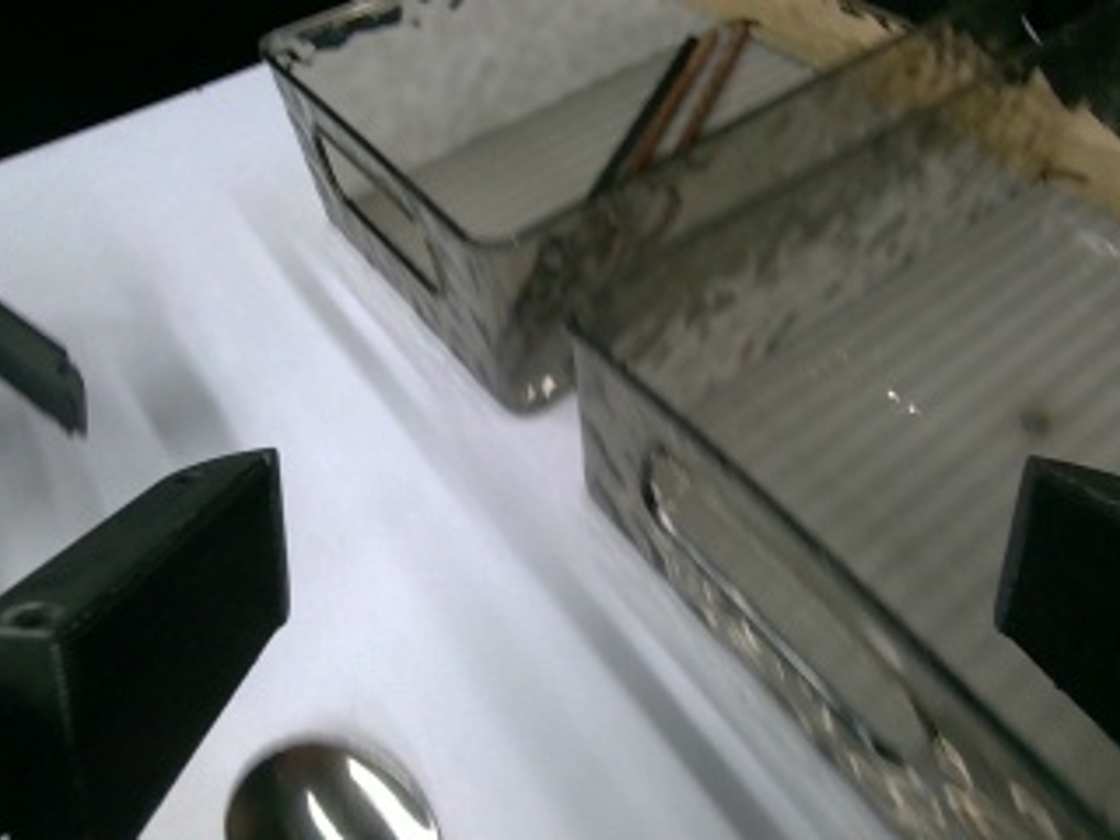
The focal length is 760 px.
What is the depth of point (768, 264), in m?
0.228
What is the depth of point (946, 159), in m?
0.254
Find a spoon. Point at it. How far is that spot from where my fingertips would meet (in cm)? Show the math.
Where the fingertips would meet: pixel (622, 479), depth ≈ 11.2 cm
Spoon: pixel (323, 792), depth ≈ 18.2 cm
Forward = object depth - fingertip depth = 18.2 - 11.2 = 7.0 cm
Right of the fingertips ≈ -6.6 cm
Down from the fingertips ≈ 8.1 cm
Total distance = √(forward² + right² + down²) = √(7.0² + (-6.6)² + 8.1²) = 12.6 cm
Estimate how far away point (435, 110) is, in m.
0.336
